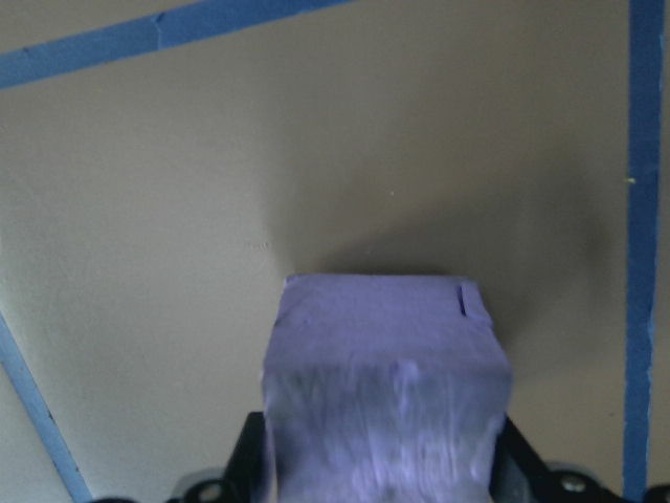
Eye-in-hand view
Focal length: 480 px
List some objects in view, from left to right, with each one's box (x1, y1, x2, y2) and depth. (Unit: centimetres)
- blue tape: [0, 314, 92, 503]; 19.3 cm
- blue tape: [0, 0, 349, 89]; 14.5 cm
- blue tape: [623, 0, 665, 501]; 13.9 cm

